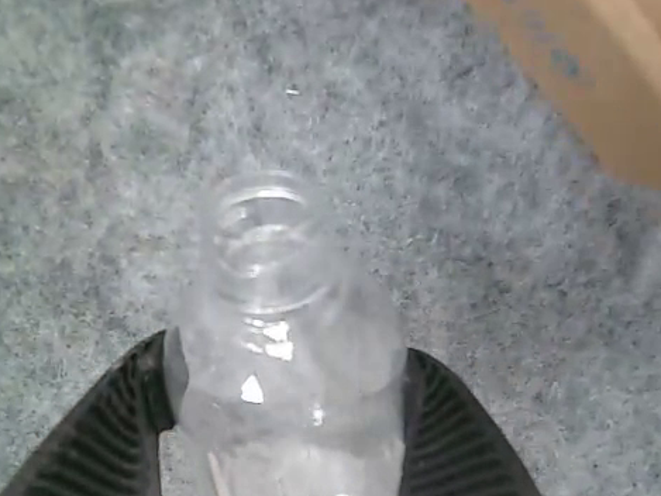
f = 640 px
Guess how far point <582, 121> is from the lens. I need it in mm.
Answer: Estimated at 162 mm.
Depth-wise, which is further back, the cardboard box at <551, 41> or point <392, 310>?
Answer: Point <392, 310> is more distant.
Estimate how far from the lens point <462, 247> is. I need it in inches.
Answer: I'd say 7.0 in.
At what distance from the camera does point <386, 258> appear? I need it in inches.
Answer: Point <386, 258> sits about 6.9 in away.
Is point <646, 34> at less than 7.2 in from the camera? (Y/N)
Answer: Y
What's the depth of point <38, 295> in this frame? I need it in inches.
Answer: The camera is 6.7 in from point <38, 295>.
